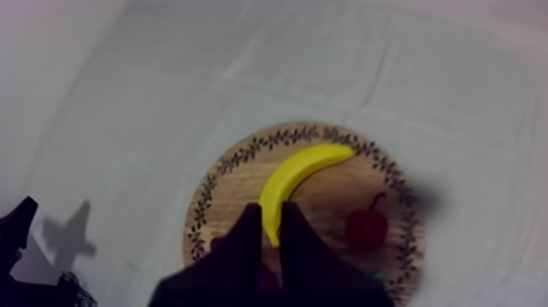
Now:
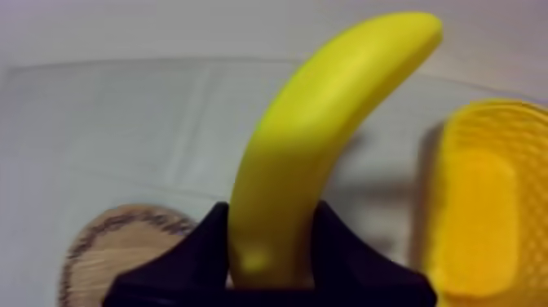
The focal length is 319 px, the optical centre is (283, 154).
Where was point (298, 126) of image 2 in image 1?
moved
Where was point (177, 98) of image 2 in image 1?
[358, 36]
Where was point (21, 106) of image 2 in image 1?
[157, 22]
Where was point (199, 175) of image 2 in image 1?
[383, 108]
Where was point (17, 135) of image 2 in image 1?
[150, 47]
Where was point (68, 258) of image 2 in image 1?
[211, 171]
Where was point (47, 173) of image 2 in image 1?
[191, 85]
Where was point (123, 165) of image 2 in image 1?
[295, 86]
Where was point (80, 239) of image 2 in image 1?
[231, 152]
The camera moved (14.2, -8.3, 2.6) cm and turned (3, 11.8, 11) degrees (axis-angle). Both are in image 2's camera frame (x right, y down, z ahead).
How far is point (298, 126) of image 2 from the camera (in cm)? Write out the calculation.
In image 1: it moved, so can't triangulate
Depth ~ 10.4 cm
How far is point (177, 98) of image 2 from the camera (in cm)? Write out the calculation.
In image 1: (358, 36)
Lens distortion: too large to triangulate
Depth ~ 44.7 cm
